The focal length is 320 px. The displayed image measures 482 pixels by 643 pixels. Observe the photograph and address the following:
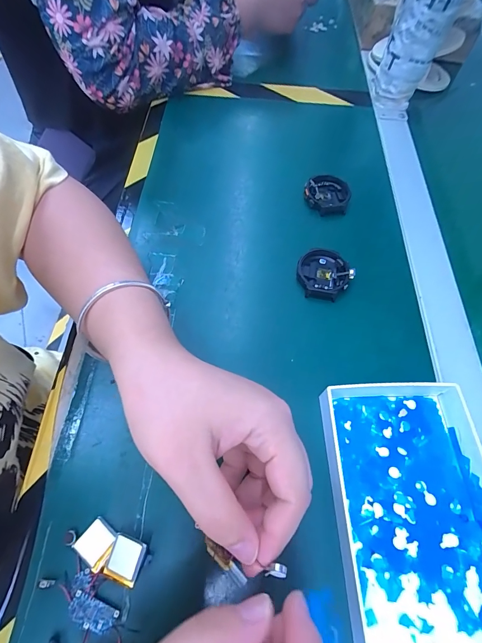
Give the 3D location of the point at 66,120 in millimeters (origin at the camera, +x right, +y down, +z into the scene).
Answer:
(-277, -320, 513)

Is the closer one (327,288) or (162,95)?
(327,288)

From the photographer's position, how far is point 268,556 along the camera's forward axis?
14.8 cm

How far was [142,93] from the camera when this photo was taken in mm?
406

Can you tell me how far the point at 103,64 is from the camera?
0.371 metres

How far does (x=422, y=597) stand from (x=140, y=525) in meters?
0.179

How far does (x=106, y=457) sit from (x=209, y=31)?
0.493 metres

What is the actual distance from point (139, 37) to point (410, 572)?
553mm

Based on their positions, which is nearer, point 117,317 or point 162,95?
point 117,317

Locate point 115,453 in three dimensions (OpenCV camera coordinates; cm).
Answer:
(-9.1, 9.6, 23.5)

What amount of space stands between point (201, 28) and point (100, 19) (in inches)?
4.68

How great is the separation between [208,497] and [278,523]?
37 mm

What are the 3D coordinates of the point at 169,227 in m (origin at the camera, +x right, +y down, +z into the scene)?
(-0.073, -0.096, 0.329)

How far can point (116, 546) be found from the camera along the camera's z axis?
19.7 centimetres

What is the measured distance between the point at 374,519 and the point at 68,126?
0.658 meters

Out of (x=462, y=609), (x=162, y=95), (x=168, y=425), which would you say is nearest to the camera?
(x=168, y=425)

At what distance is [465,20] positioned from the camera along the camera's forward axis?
1.585 ft

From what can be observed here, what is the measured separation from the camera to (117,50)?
36.2cm

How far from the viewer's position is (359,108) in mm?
447

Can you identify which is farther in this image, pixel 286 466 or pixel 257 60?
pixel 257 60

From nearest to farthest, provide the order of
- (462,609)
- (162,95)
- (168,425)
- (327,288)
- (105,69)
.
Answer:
(168,425), (462,609), (327,288), (105,69), (162,95)

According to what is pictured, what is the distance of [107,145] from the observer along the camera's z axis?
0.524m

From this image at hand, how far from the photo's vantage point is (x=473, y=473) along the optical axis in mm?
221
